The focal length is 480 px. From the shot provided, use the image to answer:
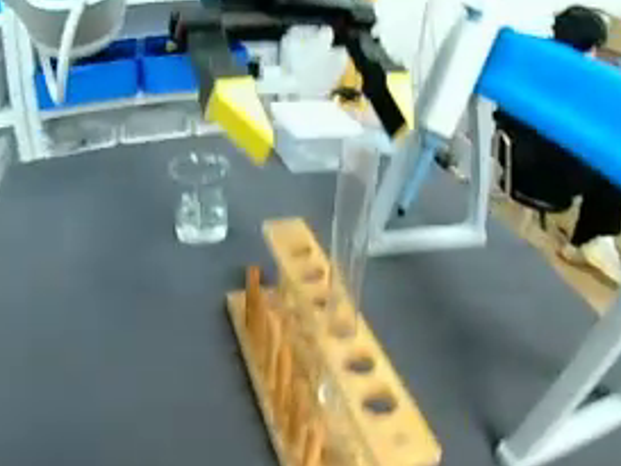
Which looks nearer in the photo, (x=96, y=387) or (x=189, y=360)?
(x=96, y=387)

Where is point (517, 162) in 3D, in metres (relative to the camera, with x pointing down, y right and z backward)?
(-0.291, 0.778, -1.702)

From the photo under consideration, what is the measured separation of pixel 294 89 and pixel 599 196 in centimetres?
137.3

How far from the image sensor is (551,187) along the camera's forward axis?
1.686 meters

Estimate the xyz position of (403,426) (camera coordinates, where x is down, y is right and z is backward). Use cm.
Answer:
(10.3, 5.0, -23.9)

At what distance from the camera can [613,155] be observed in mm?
266

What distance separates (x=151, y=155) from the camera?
2.389ft

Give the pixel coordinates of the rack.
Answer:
(330, 380)

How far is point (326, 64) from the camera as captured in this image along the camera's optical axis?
2.463 m

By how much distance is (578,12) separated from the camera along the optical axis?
1420 millimetres

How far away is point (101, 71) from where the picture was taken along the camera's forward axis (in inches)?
64.53

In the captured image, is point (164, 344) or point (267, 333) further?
point (164, 344)

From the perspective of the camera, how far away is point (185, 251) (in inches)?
20.12

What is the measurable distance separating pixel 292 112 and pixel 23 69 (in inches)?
57.13

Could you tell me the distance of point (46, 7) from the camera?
0.339 metres

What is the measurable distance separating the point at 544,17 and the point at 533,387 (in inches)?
123.77

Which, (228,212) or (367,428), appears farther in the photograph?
(228,212)

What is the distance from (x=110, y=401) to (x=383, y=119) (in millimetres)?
285
